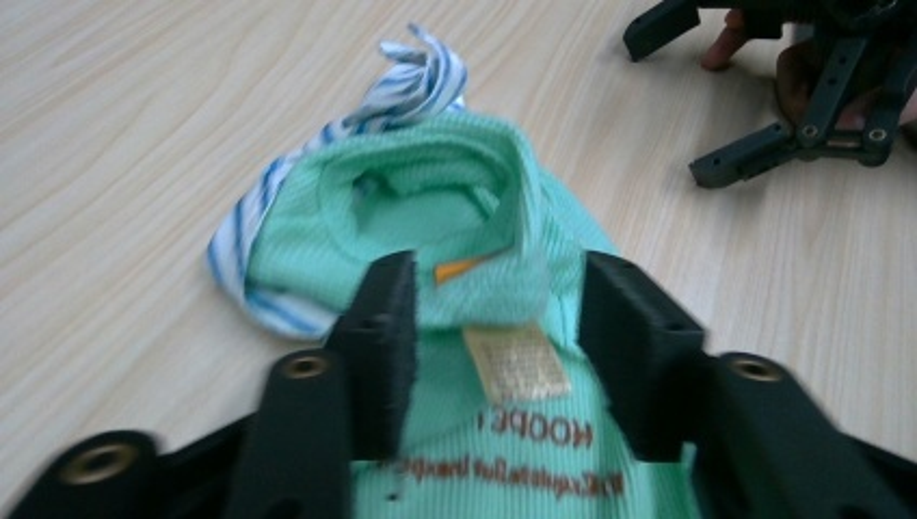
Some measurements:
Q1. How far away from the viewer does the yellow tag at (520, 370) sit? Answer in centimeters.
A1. The yellow tag at (520, 370) sits about 12.9 centimeters away.

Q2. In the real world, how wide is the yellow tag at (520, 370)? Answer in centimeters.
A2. Looks like 2.4 centimeters.

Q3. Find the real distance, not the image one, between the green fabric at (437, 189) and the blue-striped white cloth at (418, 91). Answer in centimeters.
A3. Best guess: 4.0 centimeters.

